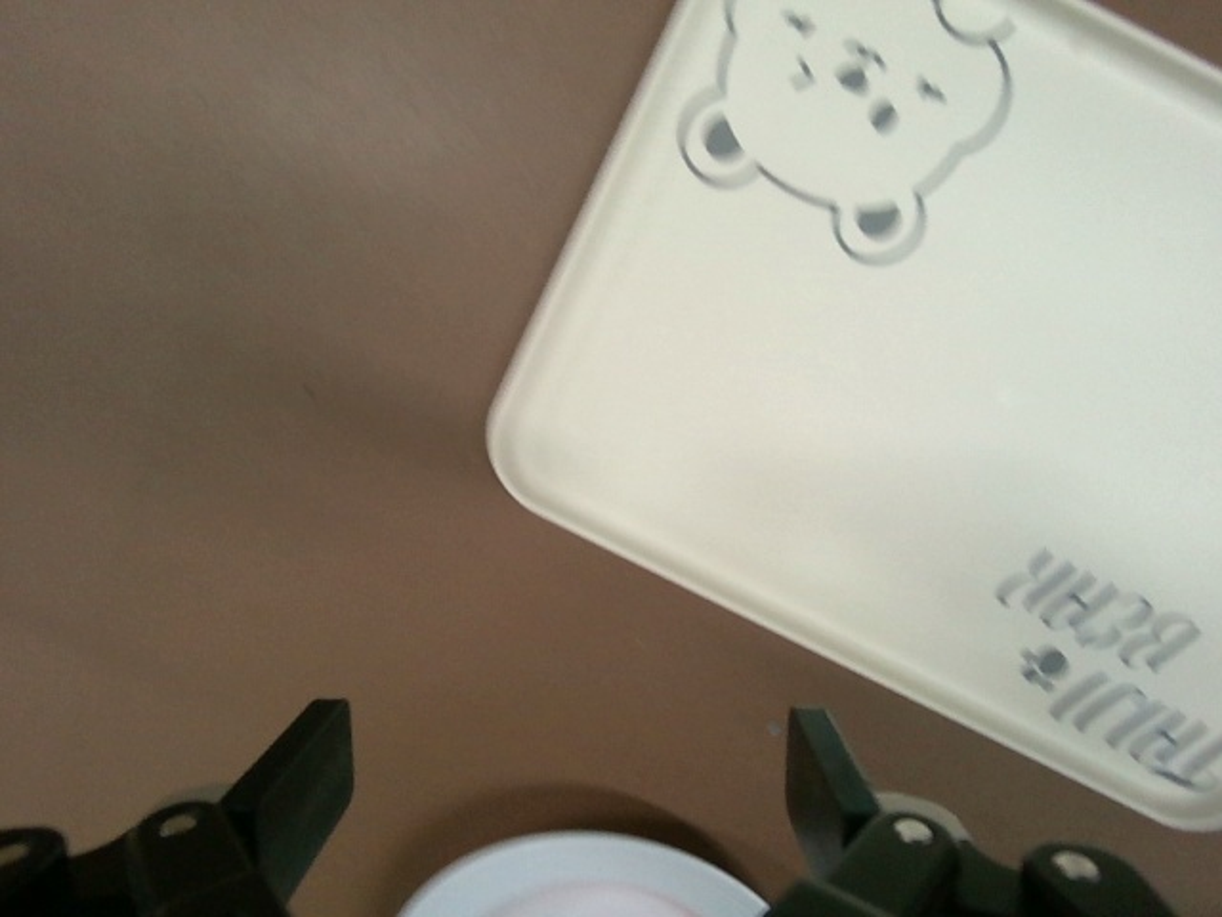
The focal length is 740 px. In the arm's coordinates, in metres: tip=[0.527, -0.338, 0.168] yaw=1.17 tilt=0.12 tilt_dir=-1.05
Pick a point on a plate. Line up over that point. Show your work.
Plate: at (575, 874)
Going straight down, the gripper lands at: (622, 536)
Offset right in the image ≈ -0.024 m
Offset up in the image ≈ -0.160 m
Image right, in the arm's axes = (cos(yaw), sin(yaw)) = (cos(1.17), sin(1.17)) = (0.390, 0.921)
Image up, in the arm's axes = (-sin(yaw), cos(yaw)) = (-0.921, 0.390)
Move = offset right × image right + offset up × image up = -0.024 × (0.390, 0.921) + (-0.160) × (-0.921, 0.390) = (0.138, -0.085) m
Goal = tip + move = (0.527, -0.338) + (0.138, -0.085) = (0.665, -0.423) m
Distance to move = √(0.138² + (-0.085)²) = 0.162 m
Lined up before the move (within 0.02 m)? 0.162 ≥ 0.02, so no
